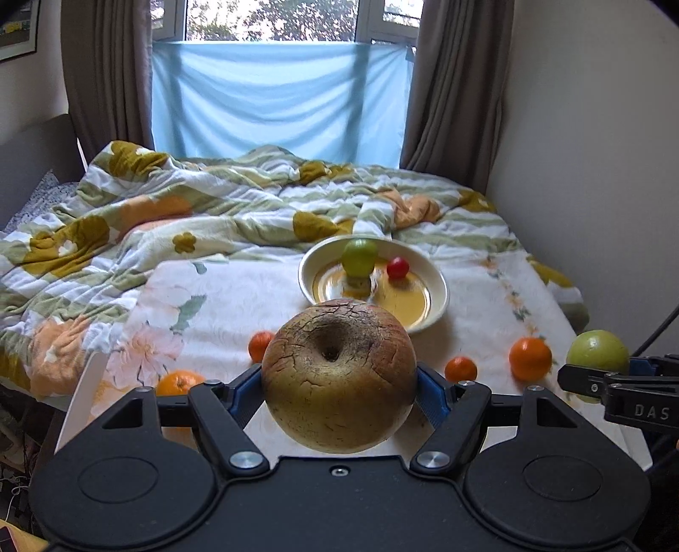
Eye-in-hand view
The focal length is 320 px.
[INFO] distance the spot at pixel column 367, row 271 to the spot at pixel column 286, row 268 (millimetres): 120
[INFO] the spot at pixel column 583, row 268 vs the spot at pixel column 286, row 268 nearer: spot at pixel column 286, row 268
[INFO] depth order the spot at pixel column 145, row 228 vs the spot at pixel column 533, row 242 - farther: spot at pixel column 533, row 242
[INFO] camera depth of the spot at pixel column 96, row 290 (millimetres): 626
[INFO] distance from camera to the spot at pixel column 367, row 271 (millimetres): 424
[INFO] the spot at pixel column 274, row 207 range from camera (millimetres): 871
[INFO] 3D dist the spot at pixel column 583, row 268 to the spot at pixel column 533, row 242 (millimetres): 291
